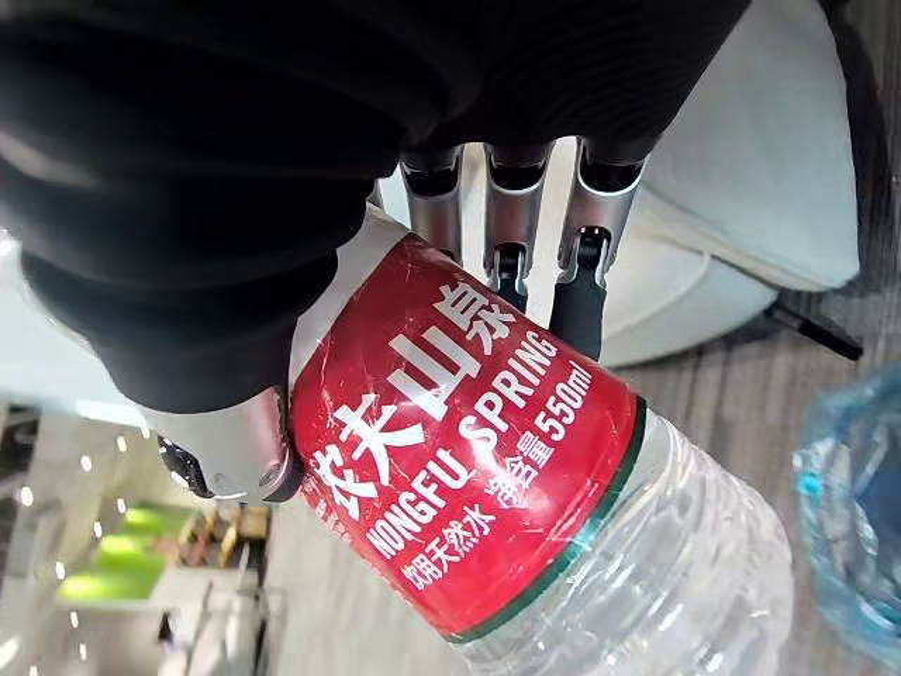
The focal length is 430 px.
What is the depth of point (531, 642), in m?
0.086
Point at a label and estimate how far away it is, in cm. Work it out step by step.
Location: (468, 447)
Opposite edges: (313, 353), (583, 544)
Size in pixels = √((583 - 313)² + (544 - 353)²) = 331 px
Real size ≈ 6.5 cm
Distance from the camera = focal length × real size / size in pixels = 430 × 6.5 / 331 = 8.4 cm
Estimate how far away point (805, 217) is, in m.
0.416
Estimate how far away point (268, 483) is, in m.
0.093
